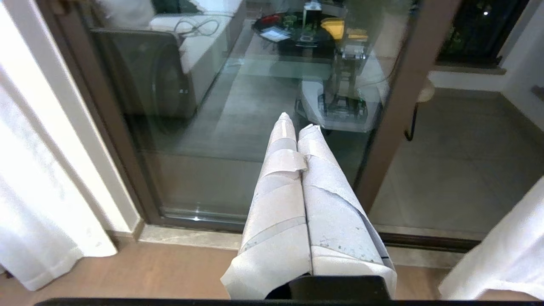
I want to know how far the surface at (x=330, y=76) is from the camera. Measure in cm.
About 86cm.
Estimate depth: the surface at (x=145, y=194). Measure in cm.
129cm, roughly.
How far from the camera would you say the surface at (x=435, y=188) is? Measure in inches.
Looks like 67in.
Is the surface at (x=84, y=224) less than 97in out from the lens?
yes
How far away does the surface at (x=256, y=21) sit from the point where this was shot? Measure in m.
It's 0.77m away.
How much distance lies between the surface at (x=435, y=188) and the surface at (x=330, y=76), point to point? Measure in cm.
I get 127cm.
